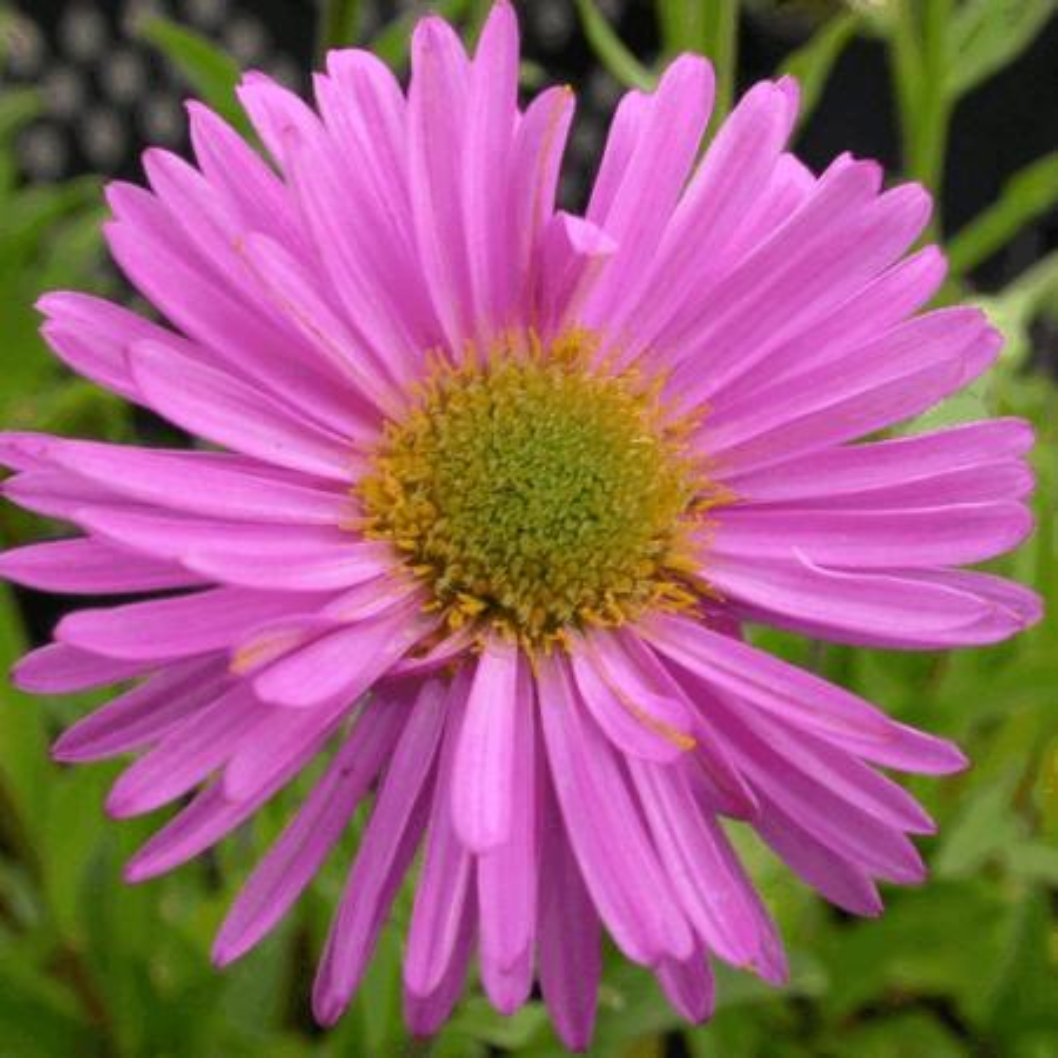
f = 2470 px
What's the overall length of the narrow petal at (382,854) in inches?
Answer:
0.6 in
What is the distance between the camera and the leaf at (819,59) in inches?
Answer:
5.6 in
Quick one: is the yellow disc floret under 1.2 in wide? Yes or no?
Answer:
yes
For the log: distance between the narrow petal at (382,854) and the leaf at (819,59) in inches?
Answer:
2.4 in
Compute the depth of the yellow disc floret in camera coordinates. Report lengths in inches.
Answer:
4.4 in
